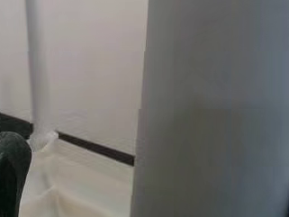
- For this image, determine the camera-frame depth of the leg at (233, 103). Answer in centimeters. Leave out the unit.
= 6.8
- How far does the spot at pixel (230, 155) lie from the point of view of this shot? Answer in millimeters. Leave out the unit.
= 72
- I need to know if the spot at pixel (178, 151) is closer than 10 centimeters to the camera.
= yes
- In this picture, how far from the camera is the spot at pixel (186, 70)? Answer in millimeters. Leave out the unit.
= 69
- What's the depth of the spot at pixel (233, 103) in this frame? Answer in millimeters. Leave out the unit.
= 68
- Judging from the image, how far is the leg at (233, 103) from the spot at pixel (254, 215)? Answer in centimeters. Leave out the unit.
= 2.5
